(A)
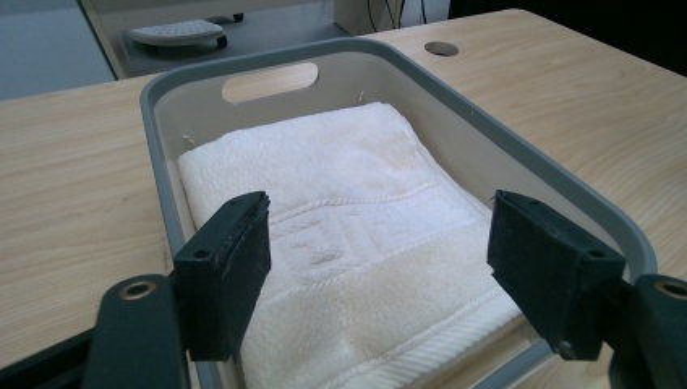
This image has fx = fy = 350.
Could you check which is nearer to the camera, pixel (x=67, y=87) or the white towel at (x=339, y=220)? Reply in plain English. It's the white towel at (x=339, y=220).
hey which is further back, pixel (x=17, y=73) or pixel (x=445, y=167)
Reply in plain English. Farther: pixel (x=17, y=73)
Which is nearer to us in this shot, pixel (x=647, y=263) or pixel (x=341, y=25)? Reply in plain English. Pixel (x=647, y=263) sits closer.
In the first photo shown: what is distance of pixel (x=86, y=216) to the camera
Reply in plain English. Looks like 26.8 cm.
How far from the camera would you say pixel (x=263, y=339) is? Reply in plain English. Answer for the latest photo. The depth is 14.2 cm.
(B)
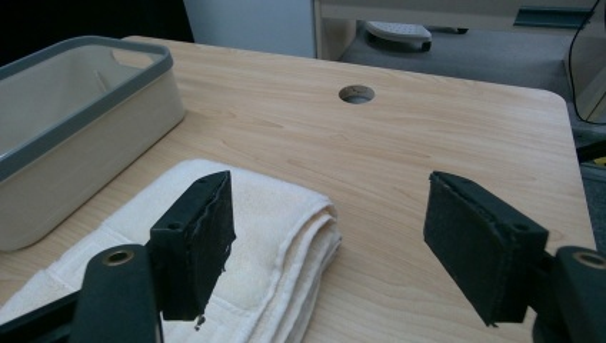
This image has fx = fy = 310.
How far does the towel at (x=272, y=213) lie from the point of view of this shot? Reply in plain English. Approximately 22.3 cm.
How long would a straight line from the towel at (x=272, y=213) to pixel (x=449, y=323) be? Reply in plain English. About 14.2 cm, straight-line.
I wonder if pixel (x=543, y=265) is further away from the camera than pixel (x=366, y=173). no
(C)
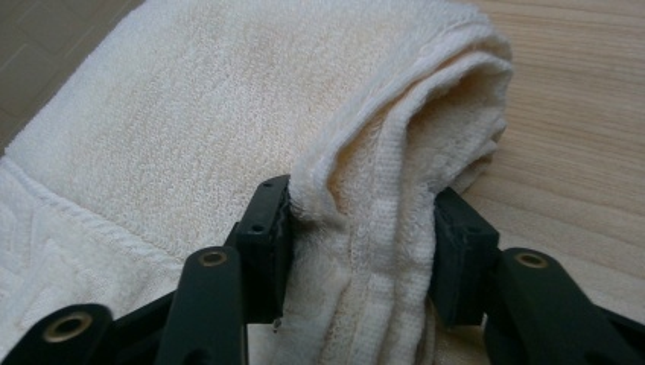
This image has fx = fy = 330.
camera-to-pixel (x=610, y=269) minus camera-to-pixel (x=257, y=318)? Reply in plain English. Approximately 2.0 cm.
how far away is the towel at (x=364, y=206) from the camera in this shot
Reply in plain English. It's roughly 7.4 cm from the lens.
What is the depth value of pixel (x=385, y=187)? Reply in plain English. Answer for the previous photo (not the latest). Close to 30.3 cm.
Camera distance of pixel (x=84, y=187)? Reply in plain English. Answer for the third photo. Close to 8.7 cm.
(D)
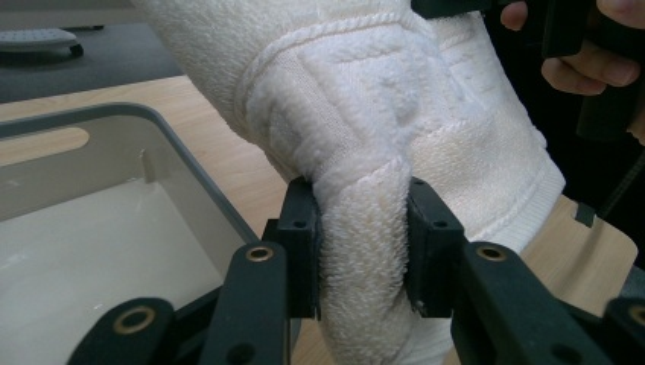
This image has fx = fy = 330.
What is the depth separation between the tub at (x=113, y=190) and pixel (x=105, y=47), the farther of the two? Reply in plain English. I'd say 134.1 cm.
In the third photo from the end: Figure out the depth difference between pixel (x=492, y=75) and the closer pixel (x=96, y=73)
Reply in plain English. Something like 105.9 cm.
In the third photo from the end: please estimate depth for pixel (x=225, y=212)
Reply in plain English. It's 8.5 cm away.
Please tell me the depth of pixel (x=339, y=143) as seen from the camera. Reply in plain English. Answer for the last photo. Approximately 8.5 cm.
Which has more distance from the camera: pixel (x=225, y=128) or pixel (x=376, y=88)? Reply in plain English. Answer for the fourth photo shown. Pixel (x=225, y=128), it's more distant.
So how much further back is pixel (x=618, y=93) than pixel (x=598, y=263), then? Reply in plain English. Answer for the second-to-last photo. by 2.0 cm
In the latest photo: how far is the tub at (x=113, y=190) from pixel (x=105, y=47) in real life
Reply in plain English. Looks like 175.7 cm.
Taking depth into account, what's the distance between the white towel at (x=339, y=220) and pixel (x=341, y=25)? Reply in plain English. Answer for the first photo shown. About 205.3 cm.
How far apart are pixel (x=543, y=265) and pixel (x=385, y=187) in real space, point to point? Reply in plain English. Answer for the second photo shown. I get 24.0 cm.
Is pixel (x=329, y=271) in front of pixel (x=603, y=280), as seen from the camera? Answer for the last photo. yes
